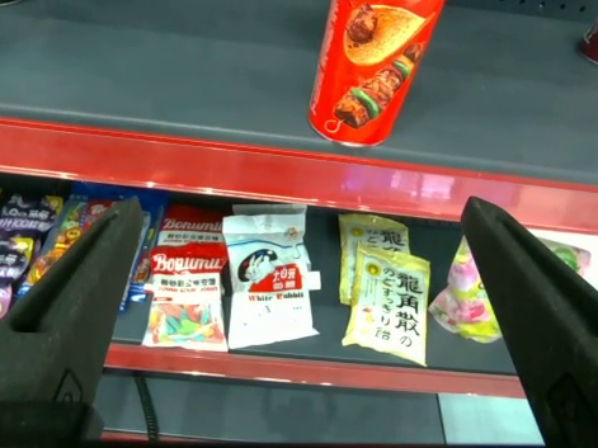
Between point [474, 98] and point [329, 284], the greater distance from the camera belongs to point [329, 284].
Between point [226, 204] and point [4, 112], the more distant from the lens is point [226, 204].
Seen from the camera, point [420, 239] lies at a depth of 32.5 inches.
